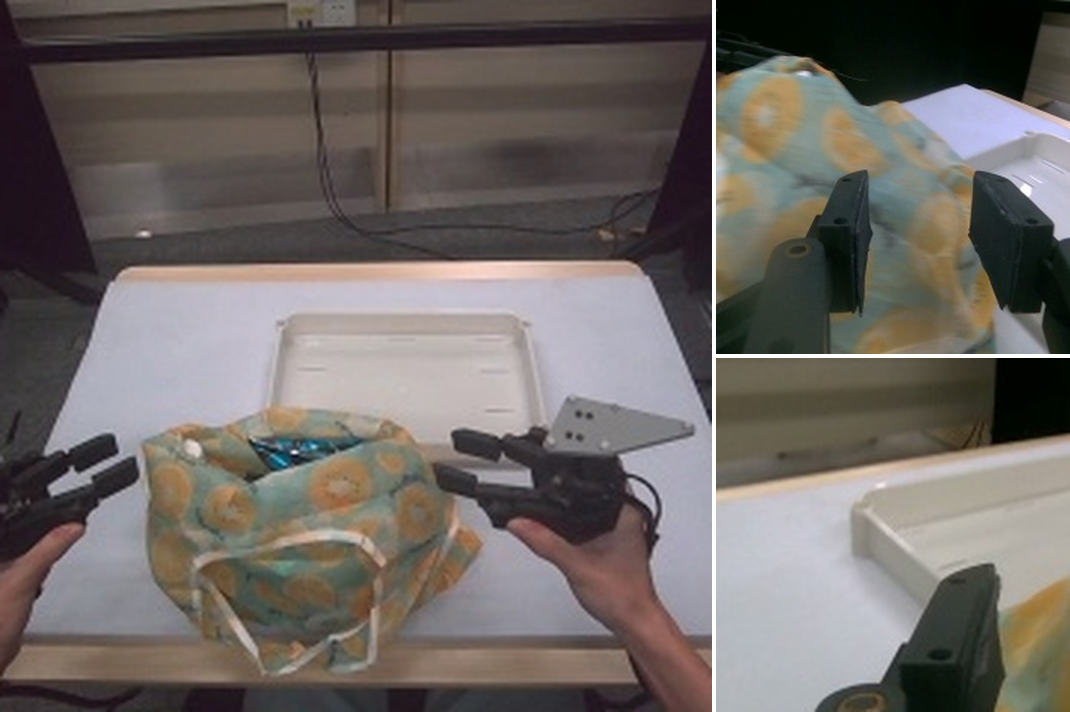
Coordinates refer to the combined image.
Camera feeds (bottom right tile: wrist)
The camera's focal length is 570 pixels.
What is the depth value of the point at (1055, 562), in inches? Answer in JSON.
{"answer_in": 16.4}
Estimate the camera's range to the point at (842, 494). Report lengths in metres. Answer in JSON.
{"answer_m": 0.495}
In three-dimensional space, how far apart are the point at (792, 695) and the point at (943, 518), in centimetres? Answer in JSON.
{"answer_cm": 21.4}
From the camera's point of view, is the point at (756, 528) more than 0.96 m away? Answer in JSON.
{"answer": false}
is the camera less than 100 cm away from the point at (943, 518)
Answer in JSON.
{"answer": true}
